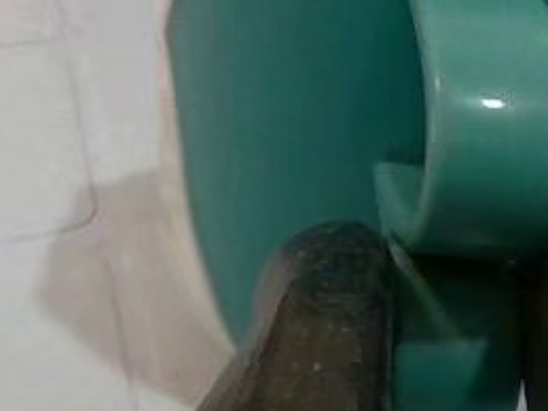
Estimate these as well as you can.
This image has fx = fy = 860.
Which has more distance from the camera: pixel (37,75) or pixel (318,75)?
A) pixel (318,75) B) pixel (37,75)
B
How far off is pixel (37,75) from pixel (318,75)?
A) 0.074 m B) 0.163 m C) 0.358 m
B
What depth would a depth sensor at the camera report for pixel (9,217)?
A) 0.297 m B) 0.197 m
B
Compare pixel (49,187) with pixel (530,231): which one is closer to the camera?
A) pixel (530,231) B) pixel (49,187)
A
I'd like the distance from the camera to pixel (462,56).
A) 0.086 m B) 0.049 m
A
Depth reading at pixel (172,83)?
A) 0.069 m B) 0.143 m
B
